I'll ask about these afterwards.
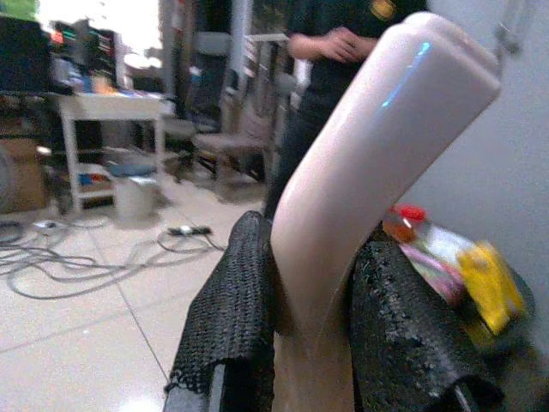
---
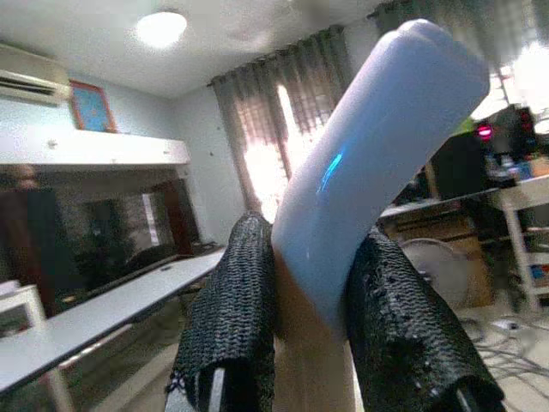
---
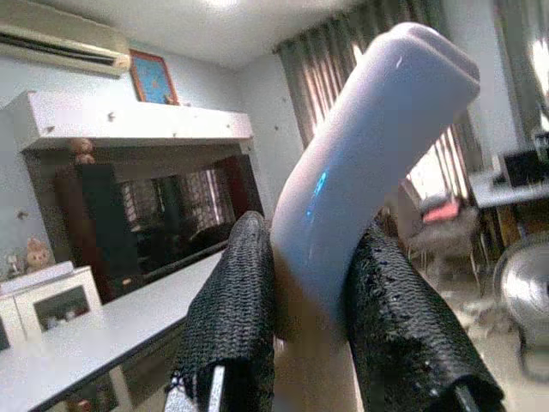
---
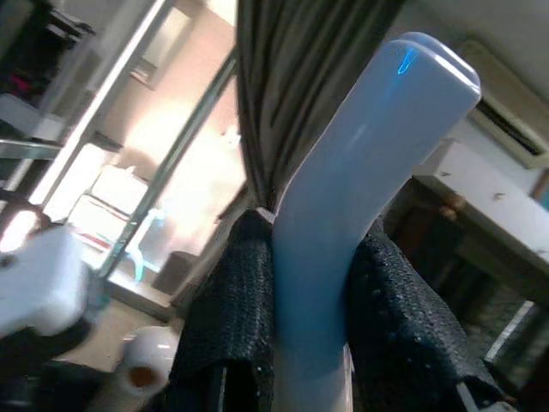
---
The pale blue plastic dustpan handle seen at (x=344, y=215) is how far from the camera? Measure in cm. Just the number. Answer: 7.5
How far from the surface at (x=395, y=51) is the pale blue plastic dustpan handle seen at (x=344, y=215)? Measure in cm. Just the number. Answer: 3.5
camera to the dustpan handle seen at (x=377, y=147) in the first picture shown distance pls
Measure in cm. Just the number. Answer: 6.8
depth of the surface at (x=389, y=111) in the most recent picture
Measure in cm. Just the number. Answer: 7.1
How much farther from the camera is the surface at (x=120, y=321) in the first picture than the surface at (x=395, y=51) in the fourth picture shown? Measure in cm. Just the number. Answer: 104.6
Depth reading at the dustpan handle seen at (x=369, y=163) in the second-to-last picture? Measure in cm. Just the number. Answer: 7.3
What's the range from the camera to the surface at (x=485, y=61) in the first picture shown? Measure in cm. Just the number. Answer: 6.9
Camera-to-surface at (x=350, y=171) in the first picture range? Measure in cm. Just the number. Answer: 6.9
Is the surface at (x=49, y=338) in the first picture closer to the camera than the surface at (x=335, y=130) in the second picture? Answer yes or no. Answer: No
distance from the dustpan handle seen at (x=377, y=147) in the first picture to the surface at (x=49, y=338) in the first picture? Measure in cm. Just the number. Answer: 124.8
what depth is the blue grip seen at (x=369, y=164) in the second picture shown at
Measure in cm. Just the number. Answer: 7.3
